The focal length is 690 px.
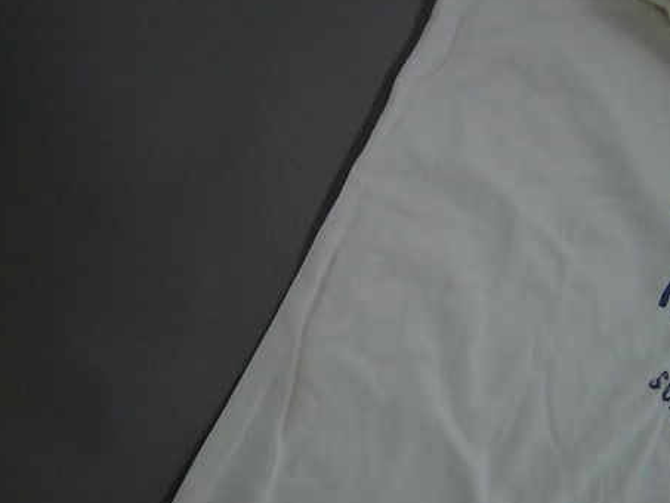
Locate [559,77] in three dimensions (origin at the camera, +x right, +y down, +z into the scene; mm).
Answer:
(87, -67, 271)

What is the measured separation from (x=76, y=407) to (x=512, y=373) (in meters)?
0.154

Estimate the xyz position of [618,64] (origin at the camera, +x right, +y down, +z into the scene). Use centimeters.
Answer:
(11.2, -7.4, 27.8)

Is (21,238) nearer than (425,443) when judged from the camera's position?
Yes

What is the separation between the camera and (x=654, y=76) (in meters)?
0.282

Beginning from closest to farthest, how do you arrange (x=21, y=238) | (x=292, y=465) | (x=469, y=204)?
(x=21, y=238) < (x=292, y=465) < (x=469, y=204)

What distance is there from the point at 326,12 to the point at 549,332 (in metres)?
0.143

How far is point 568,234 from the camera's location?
0.268m

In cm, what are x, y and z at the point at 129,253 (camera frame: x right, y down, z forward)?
(-6.4, 0.1, 21.5)

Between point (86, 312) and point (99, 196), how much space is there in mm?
36

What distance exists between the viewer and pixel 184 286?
219mm

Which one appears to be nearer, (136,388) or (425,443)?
(136,388)

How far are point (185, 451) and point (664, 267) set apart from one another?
0.659 ft

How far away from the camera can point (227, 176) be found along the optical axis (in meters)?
0.226

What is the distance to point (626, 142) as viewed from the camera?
275 millimetres

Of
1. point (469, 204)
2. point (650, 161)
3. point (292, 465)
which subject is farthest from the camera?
point (650, 161)

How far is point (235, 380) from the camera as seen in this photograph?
0.222 m

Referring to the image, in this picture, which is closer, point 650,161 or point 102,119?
point 102,119

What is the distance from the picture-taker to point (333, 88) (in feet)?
0.787

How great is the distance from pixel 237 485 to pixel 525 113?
173 millimetres

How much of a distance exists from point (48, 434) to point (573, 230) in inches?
7.90

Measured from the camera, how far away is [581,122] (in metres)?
0.272

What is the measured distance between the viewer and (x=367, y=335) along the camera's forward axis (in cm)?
23.8
